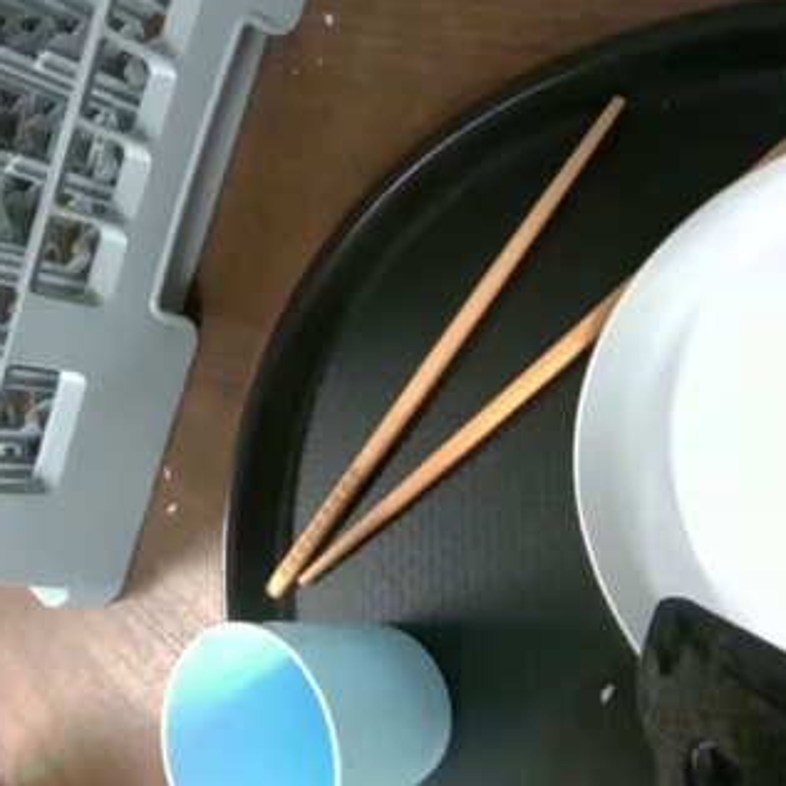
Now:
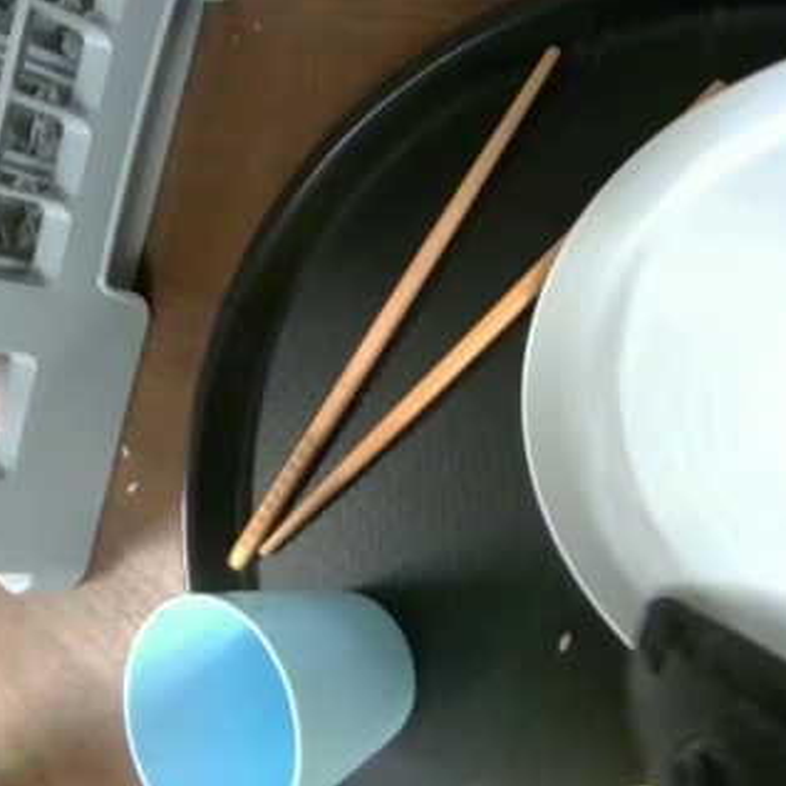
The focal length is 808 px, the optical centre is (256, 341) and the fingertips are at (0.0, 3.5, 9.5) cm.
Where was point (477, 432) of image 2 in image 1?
[525, 474]
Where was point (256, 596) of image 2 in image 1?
[297, 627]
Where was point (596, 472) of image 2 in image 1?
[645, 521]
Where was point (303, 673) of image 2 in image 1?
[344, 706]
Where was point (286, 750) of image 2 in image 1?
[325, 779]
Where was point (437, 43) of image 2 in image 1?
[502, 88]
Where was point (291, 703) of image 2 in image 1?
[331, 735]
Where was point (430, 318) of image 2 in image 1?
[482, 357]
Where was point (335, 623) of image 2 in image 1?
[375, 658]
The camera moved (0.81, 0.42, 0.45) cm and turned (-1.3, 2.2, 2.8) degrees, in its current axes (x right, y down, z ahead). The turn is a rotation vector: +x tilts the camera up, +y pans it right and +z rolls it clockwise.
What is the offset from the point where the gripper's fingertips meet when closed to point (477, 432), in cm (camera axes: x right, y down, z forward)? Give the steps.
Match in image 1: (525, 474)
Lens distortion: small
Corrected for the turn = (525, 474) rotated by (1.3, -2.2, -2.8) degrees = (496, 441)
Disparity in x = 496 - 477 = 19 px
Pixels from centre = 496 - 256 = 240 px
Depth = (focal length * move right - pixels from centre * move ahead) / disparity = (808 * 0.81 - 240 * 0.45) / 19 = (654.48 - 108) / 19 = 546.48 / 19 = 28.8 cm
Right of the camera = (x - centre x) * depth / focal length = (477 - 256) * 28.8 / 808 = 7.9 cm
Down from the camera = (y - centre y) * depth / focal length = (432 - 341) * 28.8 / 808 = 3.2 cm
From the fingertips = (right, down, depth) - fingertips = (7.9, 3.2, 28.8) - (0.0, 3.5, 9.5) = (7.9, -0.3, 19.3) cm
Between the fingers? no
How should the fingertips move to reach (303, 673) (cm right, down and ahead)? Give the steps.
Match in image 1: (344, 706)
Lens distortion: small
Corrected for the turn = (344, 706) rotated by (1.3, -2.2, -2.8) degrees = (329, 679)
Disparity in x = 329 - 303 = 26 px
Pixels from centre = 329 - 256 = 73 px
Depth = (focal length * move right - pixels from centre * move ahead) / disparity = (808 * 0.81 - 73 * 0.45) / 26 = (654.48 - 32.85) / 26 = 621.63 / 26 = 23.9 cm
Right of the camera = (x - centre x) * depth / focal length = (303 - 256) * 23.9 / 808 = 1.4 cm
Down from the camera = (y - centre y) * depth / focal length = (673 - 341) * 23.9 / 808 = 9.8 cm
From the fingertips = (right, down, depth) - fingertips = (1.4, 9.8, 23.9) - (0.0, 3.5, 9.5) = (1.4, 6.3, 14.4) cm
Between the fingers? no
